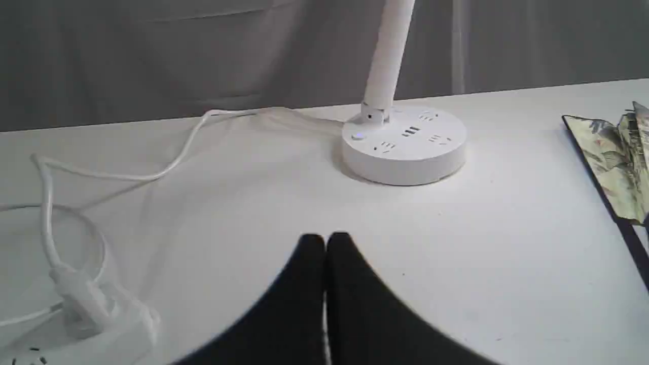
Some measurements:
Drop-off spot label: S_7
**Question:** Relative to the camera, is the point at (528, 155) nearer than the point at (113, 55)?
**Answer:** Yes

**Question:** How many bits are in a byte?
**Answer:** Eight bits

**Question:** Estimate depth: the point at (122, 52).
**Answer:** ~128.9 centimeters

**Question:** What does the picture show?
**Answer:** A dark gripper reaches over a white table holding a round white base with a pole rising from it, a white cable, and a dark-edged item on the right.

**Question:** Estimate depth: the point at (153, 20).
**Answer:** ~125.6 centimeters

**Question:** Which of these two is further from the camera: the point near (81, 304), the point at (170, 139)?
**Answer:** The point at (170, 139)

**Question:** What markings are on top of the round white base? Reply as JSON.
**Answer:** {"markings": "small dark slots"}

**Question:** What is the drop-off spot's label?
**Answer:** The drop-off spot's label is S_7.

